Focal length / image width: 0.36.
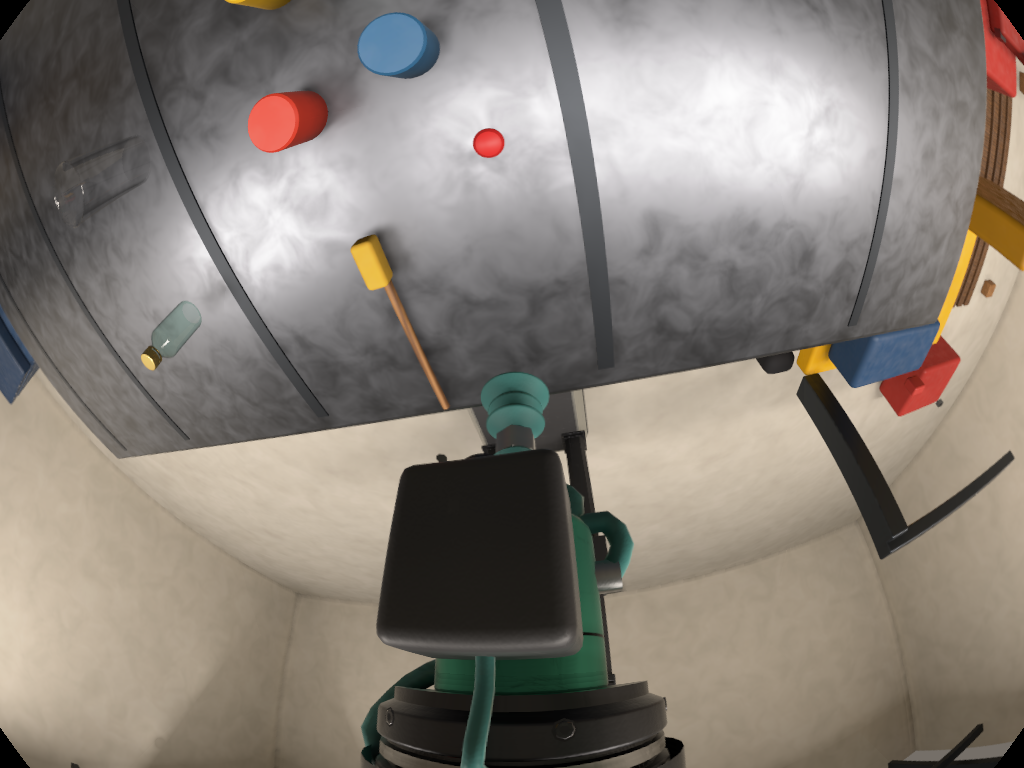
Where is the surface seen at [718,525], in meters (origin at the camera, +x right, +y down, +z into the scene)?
(1.974, 1.353, 2.999)

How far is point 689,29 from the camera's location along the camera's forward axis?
21.9cm

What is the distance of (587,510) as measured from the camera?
4.194ft

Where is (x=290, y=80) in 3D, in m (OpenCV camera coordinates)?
(-0.232, -0.318, 0.246)

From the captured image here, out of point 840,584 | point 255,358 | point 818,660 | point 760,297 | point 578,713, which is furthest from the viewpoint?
point 840,584

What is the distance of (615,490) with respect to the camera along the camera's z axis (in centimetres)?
238.2

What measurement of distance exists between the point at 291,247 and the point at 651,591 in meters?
5.401

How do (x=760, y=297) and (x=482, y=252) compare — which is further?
(x=760, y=297)

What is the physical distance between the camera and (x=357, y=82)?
10.34 inches

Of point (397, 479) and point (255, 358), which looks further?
point (397, 479)

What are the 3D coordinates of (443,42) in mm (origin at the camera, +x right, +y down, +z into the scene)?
(-65, -324, 243)

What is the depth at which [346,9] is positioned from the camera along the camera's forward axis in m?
0.203

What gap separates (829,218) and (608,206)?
13.12 inches

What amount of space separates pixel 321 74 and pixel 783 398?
95.03 inches

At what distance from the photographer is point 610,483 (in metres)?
2.315

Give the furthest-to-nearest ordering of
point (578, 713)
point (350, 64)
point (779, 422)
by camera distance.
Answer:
1. point (779, 422)
2. point (350, 64)
3. point (578, 713)

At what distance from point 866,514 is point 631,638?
13.749ft

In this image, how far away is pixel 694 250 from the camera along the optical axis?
1.309 ft

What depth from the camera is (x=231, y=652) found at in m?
3.297

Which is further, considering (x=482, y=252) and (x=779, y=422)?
(x=779, y=422)

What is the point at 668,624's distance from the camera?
3.894 meters

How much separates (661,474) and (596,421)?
0.786 meters

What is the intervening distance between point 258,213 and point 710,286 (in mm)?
585
